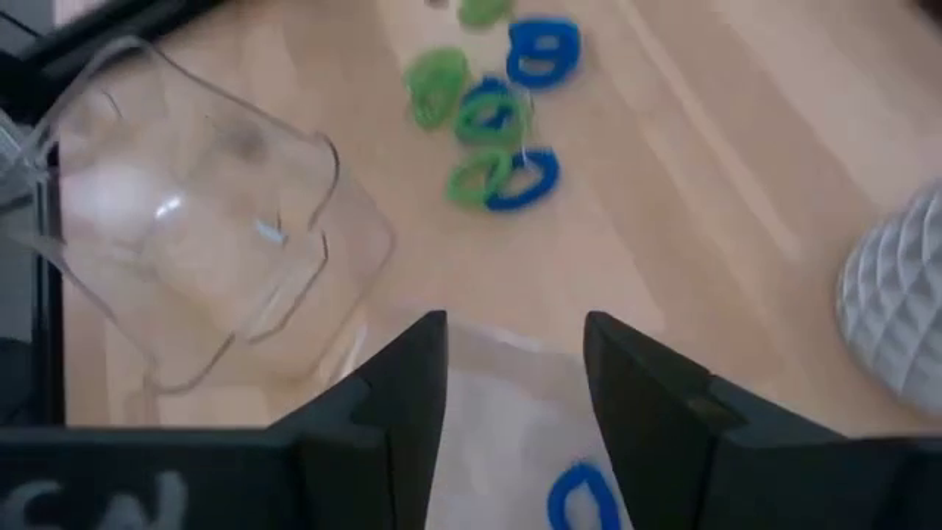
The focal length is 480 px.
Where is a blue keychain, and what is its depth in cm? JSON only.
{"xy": [535, 30], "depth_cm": 40.6}
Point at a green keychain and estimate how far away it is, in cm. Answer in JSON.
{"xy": [436, 78], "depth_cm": 41.3}
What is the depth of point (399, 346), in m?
0.085
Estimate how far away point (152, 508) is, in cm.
3.6
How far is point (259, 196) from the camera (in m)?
0.434
